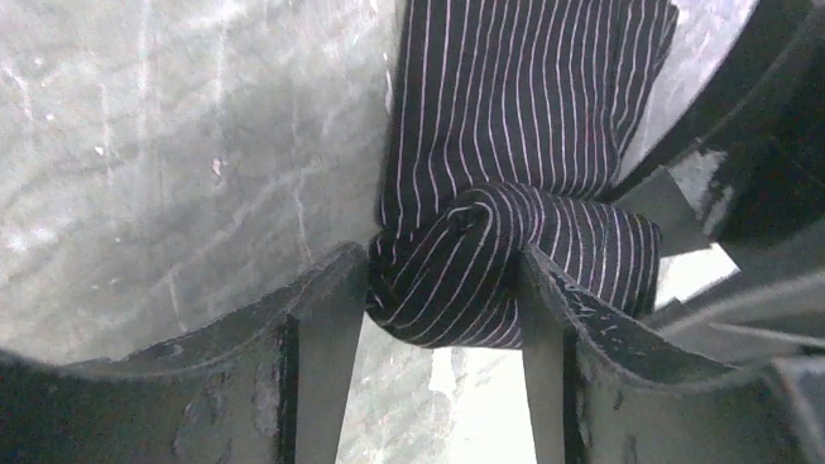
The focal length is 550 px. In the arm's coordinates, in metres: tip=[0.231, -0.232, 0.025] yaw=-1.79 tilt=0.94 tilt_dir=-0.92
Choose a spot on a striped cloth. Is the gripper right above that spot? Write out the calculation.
Striped cloth: pixel (540, 28)
Going straight down, the gripper lands at: (436, 250)
Gap right in the picture ≈ 0.043 m
Gap up in the picture ≈ 0.061 m
Picture right, in the arm's axes = (cos(yaw), sin(yaw)) = (cos(-1.79), sin(-1.79)) = (-0.217, -0.976)
Picture up, in the arm's axes = (-sin(yaw), cos(yaw)) = (0.976, -0.217)
Move = gap right · picture right + gap up · picture up = 0.043 · (-0.217, -0.976) + 0.061 · (0.976, -0.217) = (0.050, -0.055) m
New position = tip + move = (0.231, -0.232) + (0.050, -0.055) = (0.281, -0.287) m
Distance to move = √(0.050² + (-0.055)²) = 0.074 m
Lined up (within 0.02 m)? 0.074 ≥ 0.02, so no
